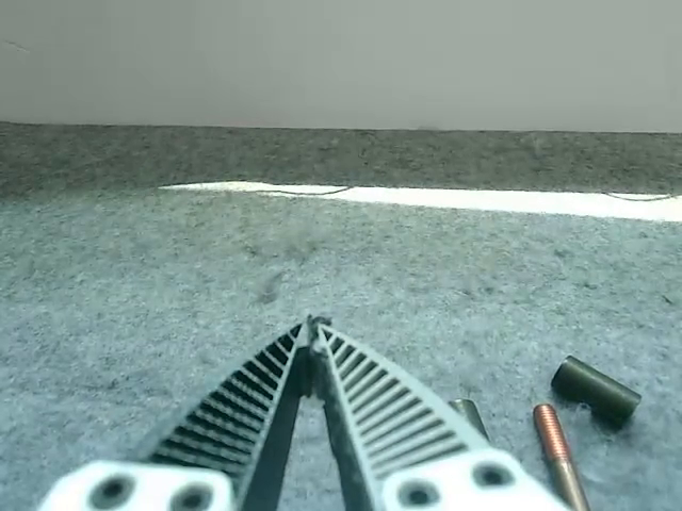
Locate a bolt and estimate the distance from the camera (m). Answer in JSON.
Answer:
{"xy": [557, 452], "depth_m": 0.204}

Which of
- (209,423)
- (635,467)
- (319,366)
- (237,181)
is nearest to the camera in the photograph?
(209,423)

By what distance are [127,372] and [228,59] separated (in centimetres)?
29.5

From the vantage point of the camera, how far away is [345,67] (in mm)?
424

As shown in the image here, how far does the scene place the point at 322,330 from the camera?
0.128 metres

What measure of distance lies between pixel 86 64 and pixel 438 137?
0.330 metres

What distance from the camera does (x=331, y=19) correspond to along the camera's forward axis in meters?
0.400

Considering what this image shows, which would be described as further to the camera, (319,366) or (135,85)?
(135,85)

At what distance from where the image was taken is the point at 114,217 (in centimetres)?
35.7

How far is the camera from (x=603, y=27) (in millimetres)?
384

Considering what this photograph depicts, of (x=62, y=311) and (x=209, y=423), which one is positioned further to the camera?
(x=62, y=311)

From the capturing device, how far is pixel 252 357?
112 millimetres

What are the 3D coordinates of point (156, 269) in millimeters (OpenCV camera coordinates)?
(-120, 9, 311)

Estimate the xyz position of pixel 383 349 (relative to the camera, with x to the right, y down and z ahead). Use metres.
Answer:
(0.022, 0.050, 0.256)

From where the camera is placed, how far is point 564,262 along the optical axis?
307 mm

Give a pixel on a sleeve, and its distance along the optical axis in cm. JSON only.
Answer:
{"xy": [595, 390], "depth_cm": 22.0}

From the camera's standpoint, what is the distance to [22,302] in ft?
0.957

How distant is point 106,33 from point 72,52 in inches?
1.62

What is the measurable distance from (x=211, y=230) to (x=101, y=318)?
0.311 ft
